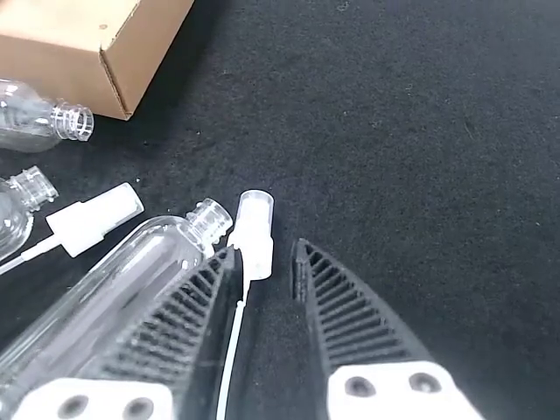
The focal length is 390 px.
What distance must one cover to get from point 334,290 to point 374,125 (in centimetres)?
14.4

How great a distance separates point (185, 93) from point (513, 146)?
197mm

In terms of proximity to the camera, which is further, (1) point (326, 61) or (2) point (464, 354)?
(1) point (326, 61)

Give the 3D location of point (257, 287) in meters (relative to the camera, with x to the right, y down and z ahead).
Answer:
(-0.014, 0.036, 0.186)

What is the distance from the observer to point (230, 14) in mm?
276

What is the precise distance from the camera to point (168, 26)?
23.6 centimetres

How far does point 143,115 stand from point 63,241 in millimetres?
90

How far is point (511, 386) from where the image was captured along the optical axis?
0.559ft

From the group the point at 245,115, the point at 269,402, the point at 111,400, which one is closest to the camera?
the point at 111,400

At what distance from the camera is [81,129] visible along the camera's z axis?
0.652 feet

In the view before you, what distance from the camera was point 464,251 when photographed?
0.199 meters

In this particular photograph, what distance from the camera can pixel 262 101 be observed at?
0.783ft

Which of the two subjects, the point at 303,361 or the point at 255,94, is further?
the point at 255,94

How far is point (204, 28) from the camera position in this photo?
0.268 m

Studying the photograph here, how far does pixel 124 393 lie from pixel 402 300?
0.136 meters

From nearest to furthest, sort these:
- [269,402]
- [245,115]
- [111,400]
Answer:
[111,400] < [269,402] < [245,115]

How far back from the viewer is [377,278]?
189 mm

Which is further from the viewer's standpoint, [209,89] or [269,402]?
[209,89]

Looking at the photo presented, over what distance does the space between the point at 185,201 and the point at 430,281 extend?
0.128 m

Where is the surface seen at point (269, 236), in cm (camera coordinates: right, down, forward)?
(-0.9, 1.2, 18.4)

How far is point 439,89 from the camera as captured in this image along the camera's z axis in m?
0.249

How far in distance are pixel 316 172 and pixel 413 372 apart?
14.4cm

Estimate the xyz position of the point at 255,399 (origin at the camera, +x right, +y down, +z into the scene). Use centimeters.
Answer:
(-1.3, 7.8, 16.4)
